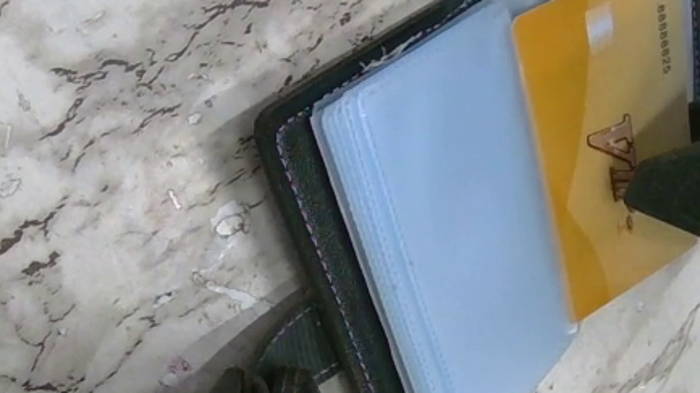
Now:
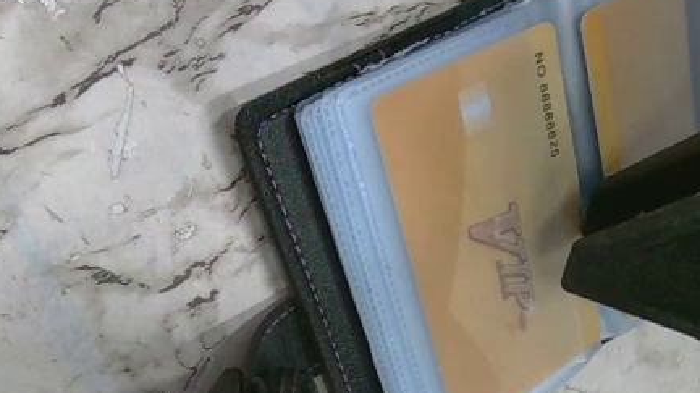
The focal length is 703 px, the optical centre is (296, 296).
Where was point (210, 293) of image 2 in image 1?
[50, 256]
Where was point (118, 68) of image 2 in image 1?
out of view
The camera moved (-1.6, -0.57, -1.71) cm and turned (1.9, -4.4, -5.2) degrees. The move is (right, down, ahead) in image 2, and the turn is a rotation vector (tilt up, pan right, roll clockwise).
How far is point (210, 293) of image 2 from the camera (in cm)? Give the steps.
Match in image 1: (50, 256)
Lens distortion: small
With the camera's turn undone = (50, 256) rotated by (-1.9, 4.4, 5.2) degrees = (113, 261)
Shift in x = 113 - 210 = -97 px
Pixels from centre = 113 - 296 = -183 px
Depth = (focal length * move right - pixels from centre * move ahead) / shift = (703 * (-1.6) - (-183) * (-1.71)) / (-97) = (-1124.8 - 312.93) / (-97) = -1437.73 / (-97) = 14.8 cm
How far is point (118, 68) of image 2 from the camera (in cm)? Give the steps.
Match in image 1: out of view, so can't triangulate
Estimated depth ~ 12.6 cm
